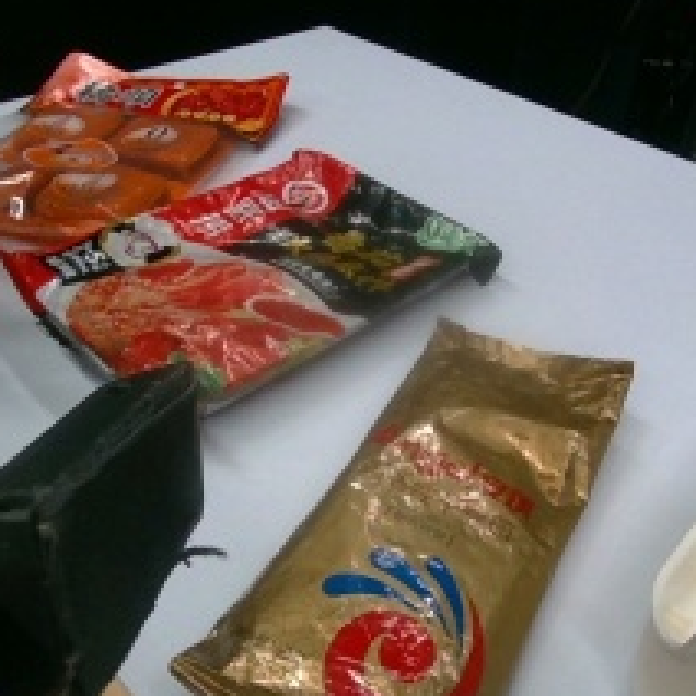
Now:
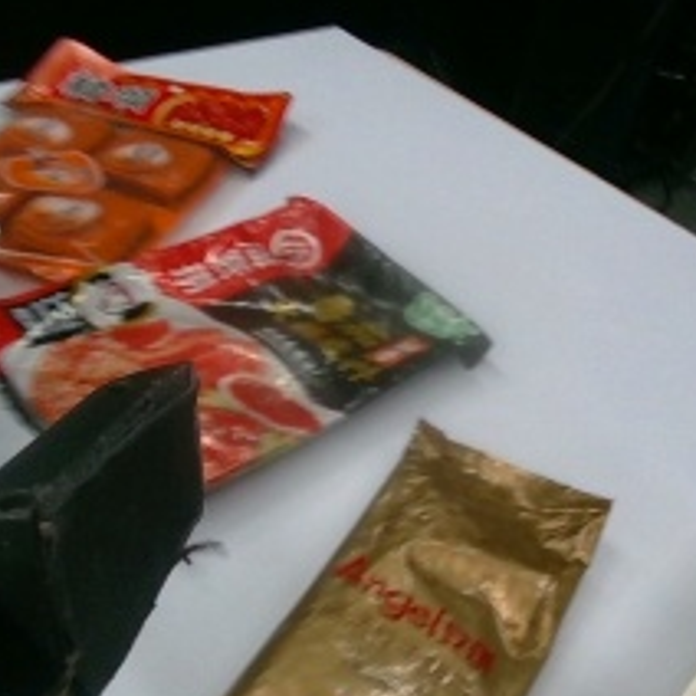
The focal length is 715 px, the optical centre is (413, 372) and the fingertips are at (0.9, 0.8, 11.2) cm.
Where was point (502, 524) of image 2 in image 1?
[528, 395]
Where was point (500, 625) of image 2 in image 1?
[536, 476]
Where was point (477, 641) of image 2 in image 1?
[515, 490]
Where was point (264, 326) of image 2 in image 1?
[281, 257]
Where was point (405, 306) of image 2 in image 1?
[415, 231]
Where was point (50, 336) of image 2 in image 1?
[83, 276]
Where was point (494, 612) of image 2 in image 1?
[528, 465]
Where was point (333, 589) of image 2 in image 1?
[369, 452]
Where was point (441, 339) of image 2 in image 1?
[453, 253]
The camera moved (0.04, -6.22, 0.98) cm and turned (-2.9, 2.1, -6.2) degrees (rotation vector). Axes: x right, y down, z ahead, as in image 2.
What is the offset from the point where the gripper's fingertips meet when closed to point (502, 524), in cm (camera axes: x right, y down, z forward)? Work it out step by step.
In image 1: (528, 395)
Lens distortion: small
Without the rotation = (528, 395) rotated by (2.9, -2.1, 6.2) degrees = (500, 370)
Parallax in y = 370 − 524 = -154 px
Pixels from centre = 370 − 372 = -2 px
Depth = (focal length × move down − pixels from centre × move ahead) ÷ parallax = (715 × (-6.22) − (-2) × 0.98) ÷ (-154) = (-4447.3 − (-1.96)) ÷ (-154) = -4445.34 ÷ (-154) = 28.9 cm
Right of the camera = (x − centre x) × depth ÷ focal length = (502 − 413) × 28.9 ÷ 715 = 3.6 cm
Down from the camera = (y − centre y) × depth ÷ focal length = (524 − 372) × 28.9 ÷ 715 = 6.1 cm
Offset = (right, down, depth) − fingertips = (3.6, 6.1, 28.9) − (0.9, 0.8, 11.2) = (2.7, 5.3, 17.7) cm
Would closing now pinch that exact spot? no
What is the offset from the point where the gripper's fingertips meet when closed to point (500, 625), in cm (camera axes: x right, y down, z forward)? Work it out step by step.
In image 1: (536, 476)
Lens distortion: small
Without the rotation = (536, 476) rotated by (2.9, -2.1, 6.2) degrees = (499, 450)
Parallax in y = 450 − 625 = -175 px
Pixels from centre = 450 − 372 = 78 px
Depth = (focal length × move down − pixels from centre × move ahead) ÷ parallax = (715 × (-6.22) − 78 × 0.98) ÷ (-175) = (-4447.3 − 76.44) ÷ (-175) = -4523.74 ÷ (-175) = 25.8 cm
Right of the camera = (x − centre x) × depth ÷ focal length = (500 − 413) × 25.8 ÷ 715 = 3.1 cm
Down from the camera = (y − centre y) × depth ÷ focal length = (625 − 372) × 25.8 ÷ 715 = 9.1 cm
Offset = (right, down, depth) − fingertips = (3.1, 9.1, 25.8) − (0.9, 0.8, 11.2) = (2.2, 8.3, 14.6) cm
Would closing now pinch that exact spot? no
